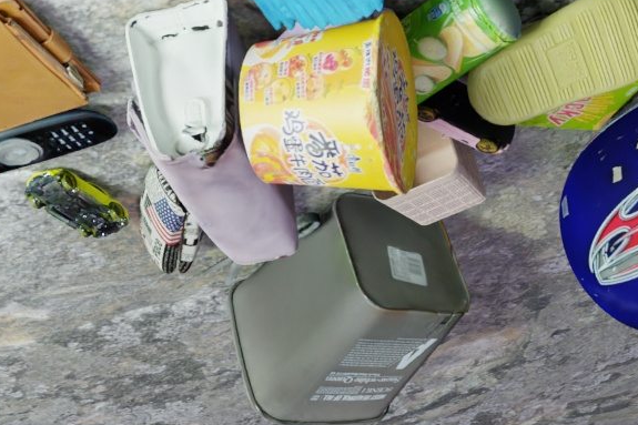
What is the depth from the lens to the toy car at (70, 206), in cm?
96.2
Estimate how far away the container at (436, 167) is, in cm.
101.1
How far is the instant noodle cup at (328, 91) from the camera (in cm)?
77.1
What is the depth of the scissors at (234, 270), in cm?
106.3
